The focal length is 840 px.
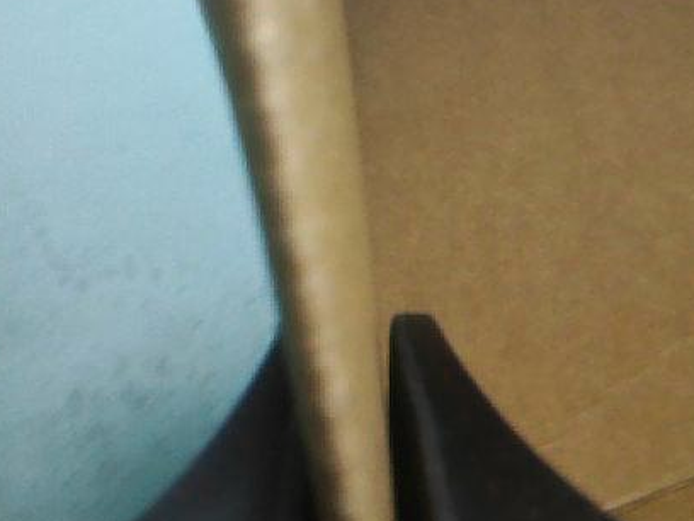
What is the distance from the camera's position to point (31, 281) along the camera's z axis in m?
0.329

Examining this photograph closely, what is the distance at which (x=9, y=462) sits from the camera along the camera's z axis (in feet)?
0.995

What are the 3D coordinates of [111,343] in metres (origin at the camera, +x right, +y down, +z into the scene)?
(-0.089, 0.031, 0.327)

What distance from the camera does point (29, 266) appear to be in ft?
1.085

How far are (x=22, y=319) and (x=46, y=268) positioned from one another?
0.071 ft

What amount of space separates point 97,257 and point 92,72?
0.299ft

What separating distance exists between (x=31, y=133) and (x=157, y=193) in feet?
0.191

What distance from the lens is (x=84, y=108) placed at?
14.36 inches

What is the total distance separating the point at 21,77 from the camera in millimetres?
363

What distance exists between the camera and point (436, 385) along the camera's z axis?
98 millimetres

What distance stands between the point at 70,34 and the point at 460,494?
353 mm

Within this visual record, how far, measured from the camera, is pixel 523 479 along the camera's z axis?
3.13 inches

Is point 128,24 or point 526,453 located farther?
point 128,24

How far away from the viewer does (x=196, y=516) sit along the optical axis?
75 millimetres

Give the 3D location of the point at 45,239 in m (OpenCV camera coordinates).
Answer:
(-0.119, -0.009, 0.336)

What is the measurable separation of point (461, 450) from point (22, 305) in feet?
0.899

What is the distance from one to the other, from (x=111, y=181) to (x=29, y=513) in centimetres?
13.0

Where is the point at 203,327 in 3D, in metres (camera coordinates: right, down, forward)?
(-0.057, 0.026, 0.338)

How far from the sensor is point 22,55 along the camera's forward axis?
36.8cm
